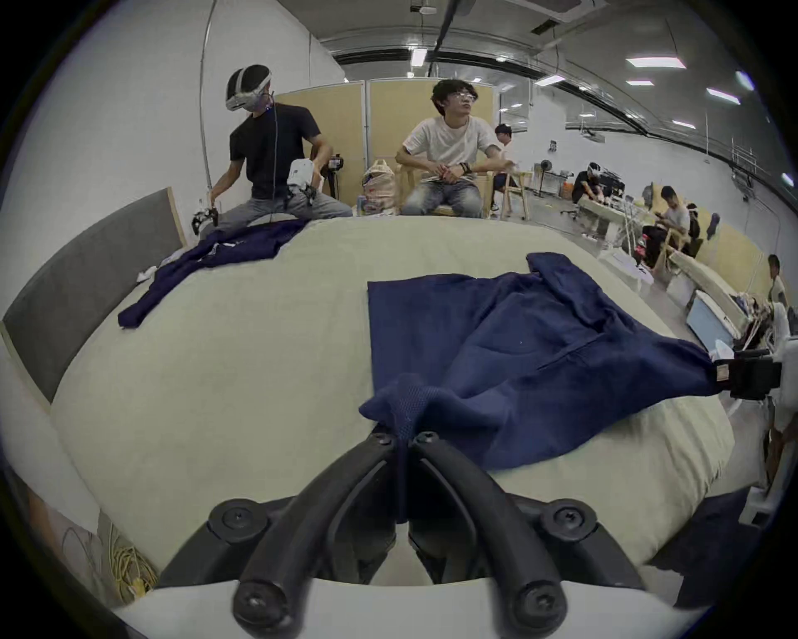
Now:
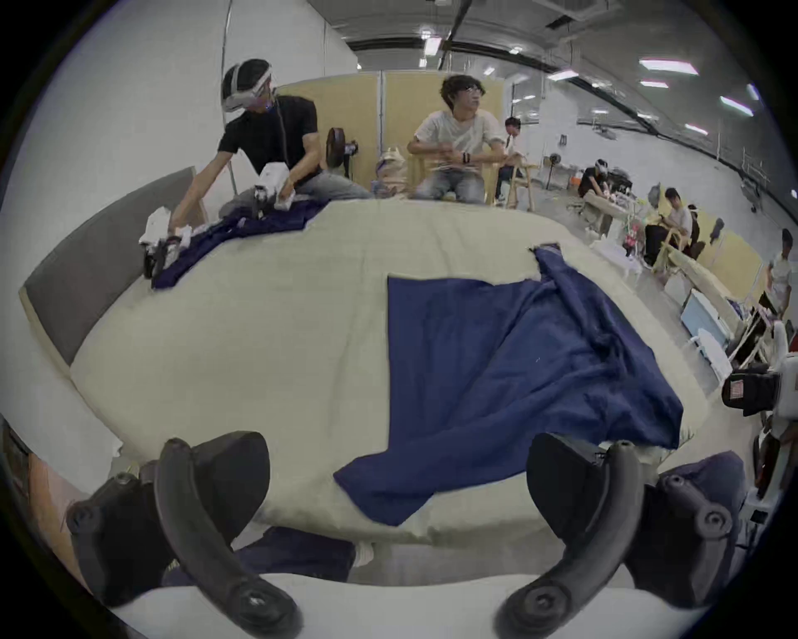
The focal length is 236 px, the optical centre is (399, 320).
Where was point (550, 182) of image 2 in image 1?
[542, 189]
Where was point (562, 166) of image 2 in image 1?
[553, 172]
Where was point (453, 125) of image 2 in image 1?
[445, 132]
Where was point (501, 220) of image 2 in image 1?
[502, 234]
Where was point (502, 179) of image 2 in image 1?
[495, 188]
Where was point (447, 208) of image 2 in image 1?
[437, 221]
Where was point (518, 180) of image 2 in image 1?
[511, 189]
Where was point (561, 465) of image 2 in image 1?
on the gripper
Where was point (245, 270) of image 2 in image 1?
[206, 310]
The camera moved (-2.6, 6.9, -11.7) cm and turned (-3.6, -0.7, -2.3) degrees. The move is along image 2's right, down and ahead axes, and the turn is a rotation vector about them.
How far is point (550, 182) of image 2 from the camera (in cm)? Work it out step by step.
Match in image 1: (542, 189)
Lens distortion: too large to triangulate
Estimated depth ≈ 539.6 cm
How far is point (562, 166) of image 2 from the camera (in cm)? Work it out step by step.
Match in image 1: (553, 172)
Lens distortion: too large to triangulate
Estimated depth ≈ 502.3 cm
